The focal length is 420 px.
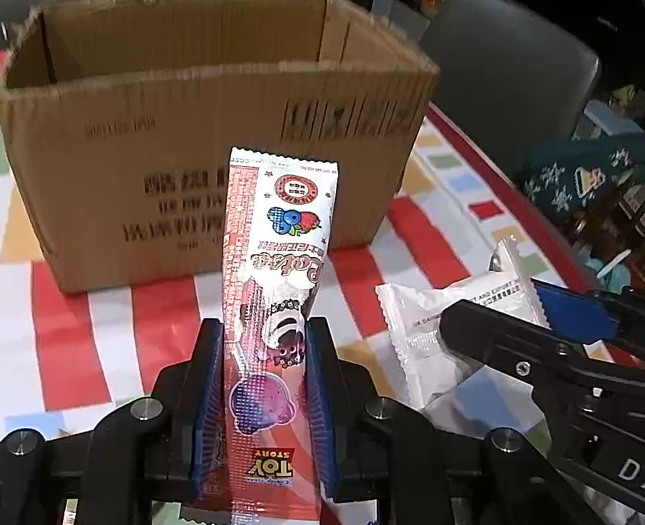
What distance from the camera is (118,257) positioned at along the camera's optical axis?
225 mm

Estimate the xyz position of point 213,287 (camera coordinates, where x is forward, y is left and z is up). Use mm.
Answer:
(269, 72, -17)

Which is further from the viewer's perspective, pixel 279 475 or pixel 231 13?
pixel 231 13

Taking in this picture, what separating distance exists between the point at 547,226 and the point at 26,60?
46.6cm

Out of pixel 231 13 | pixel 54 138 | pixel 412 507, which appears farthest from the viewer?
pixel 231 13

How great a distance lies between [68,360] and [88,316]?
3.3cm

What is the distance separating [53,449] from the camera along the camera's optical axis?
6.6 centimetres

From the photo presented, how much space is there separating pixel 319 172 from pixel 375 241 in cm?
19.3

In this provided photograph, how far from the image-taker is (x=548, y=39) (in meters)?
0.612

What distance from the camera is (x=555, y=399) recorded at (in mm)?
94

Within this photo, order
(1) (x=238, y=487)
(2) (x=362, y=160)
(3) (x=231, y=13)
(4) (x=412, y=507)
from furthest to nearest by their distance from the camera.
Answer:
(3) (x=231, y=13)
(2) (x=362, y=160)
(1) (x=238, y=487)
(4) (x=412, y=507)

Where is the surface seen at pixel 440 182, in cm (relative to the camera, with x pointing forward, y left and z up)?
(39.7, -11.9, 7.6)

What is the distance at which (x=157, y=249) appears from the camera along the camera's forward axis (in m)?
0.233

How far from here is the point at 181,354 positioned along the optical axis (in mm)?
236

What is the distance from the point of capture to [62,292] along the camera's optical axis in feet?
0.756

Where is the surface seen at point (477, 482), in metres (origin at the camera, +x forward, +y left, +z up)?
(0.070, -0.032, -0.043)

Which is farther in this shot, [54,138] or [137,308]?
[137,308]

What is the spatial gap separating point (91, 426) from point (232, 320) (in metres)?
0.147

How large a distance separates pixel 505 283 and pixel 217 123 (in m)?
0.143

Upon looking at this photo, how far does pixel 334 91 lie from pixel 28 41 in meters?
0.185

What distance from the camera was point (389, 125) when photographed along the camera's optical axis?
0.224 meters

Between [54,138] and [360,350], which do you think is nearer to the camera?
[54,138]

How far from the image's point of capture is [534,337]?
0.383ft
